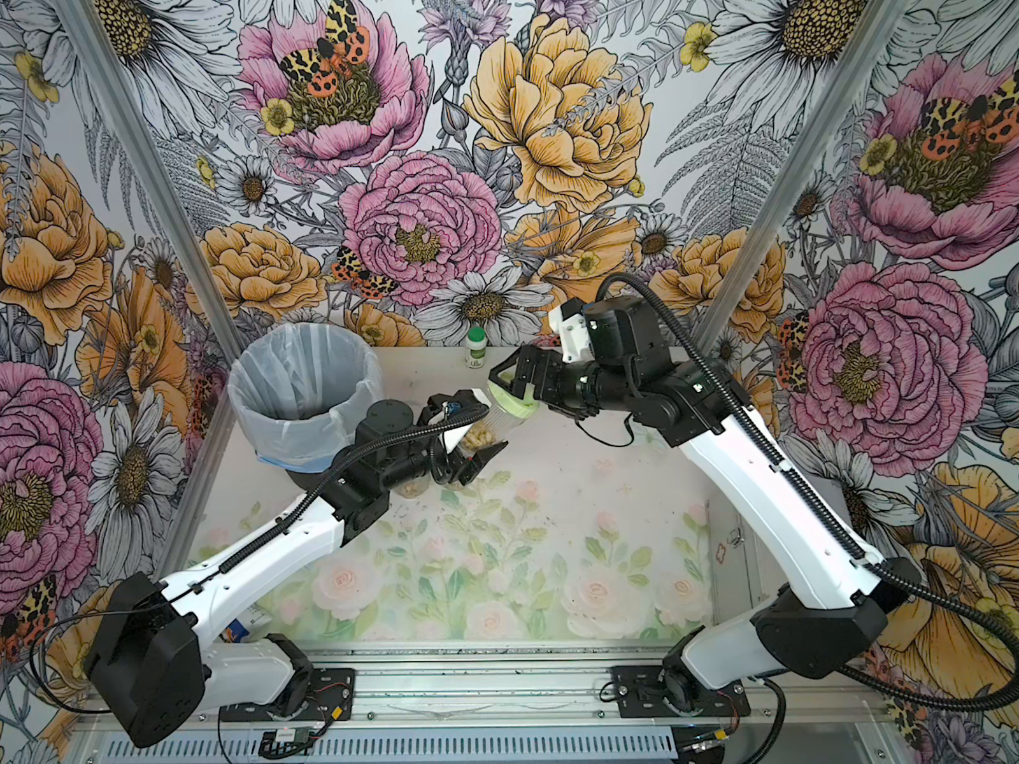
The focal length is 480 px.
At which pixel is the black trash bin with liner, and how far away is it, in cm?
(291, 381), 93.3 cm
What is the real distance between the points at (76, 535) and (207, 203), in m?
0.645
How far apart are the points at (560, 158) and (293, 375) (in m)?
0.656
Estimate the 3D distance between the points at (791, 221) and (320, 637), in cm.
116.6
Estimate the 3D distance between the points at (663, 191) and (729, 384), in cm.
65.3
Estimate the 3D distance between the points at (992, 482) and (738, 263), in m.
0.613
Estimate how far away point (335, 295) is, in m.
1.141
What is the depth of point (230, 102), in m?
0.833
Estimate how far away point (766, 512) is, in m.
0.433
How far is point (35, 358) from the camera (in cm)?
66.0
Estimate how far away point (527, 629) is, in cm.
82.0
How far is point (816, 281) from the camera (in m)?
0.883
